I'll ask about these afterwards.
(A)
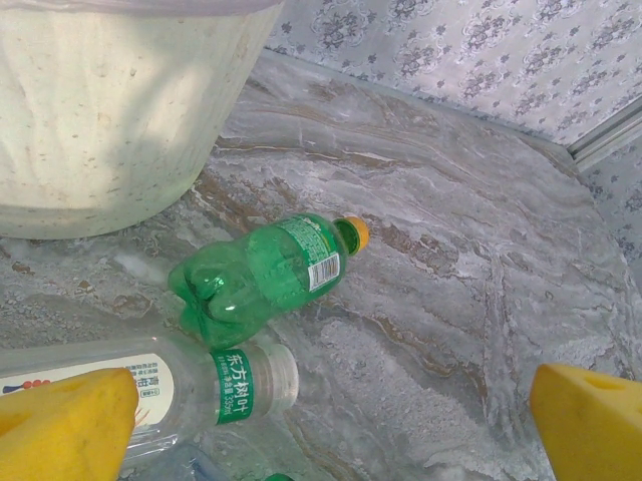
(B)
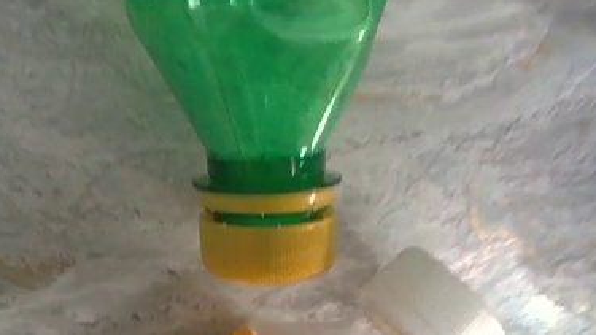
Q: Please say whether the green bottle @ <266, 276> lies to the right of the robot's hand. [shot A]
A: nope
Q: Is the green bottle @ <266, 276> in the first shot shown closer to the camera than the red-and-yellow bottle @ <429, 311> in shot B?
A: nope
